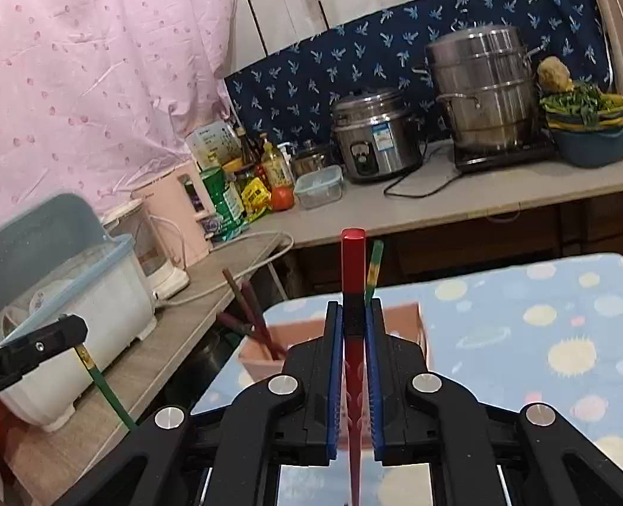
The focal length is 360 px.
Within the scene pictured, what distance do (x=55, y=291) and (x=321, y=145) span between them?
1004 mm

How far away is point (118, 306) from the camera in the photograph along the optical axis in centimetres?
57.9

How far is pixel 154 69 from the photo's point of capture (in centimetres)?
106.0

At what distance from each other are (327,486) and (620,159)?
35.46 inches

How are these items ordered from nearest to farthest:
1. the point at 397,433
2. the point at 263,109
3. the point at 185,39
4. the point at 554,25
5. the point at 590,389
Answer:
1. the point at 397,433
2. the point at 590,389
3. the point at 554,25
4. the point at 185,39
5. the point at 263,109

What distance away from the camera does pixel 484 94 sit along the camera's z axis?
0.755 meters

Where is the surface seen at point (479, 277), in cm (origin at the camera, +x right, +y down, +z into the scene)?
(27.3, 4.4, 55.4)

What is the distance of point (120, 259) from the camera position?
0.590 metres

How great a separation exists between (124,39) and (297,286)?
97.0 cm

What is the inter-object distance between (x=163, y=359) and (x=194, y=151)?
0.914m

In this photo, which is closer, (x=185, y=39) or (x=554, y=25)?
(x=554, y=25)

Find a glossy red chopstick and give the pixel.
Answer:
(353, 358)

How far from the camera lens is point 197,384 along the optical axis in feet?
2.581

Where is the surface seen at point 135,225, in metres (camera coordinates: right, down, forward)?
(-0.410, -0.056, 0.780)

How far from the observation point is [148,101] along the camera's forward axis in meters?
1.031

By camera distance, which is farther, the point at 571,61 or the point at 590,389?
the point at 571,61

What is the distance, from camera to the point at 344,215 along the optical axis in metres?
0.935

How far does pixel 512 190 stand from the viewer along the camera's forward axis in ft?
2.360
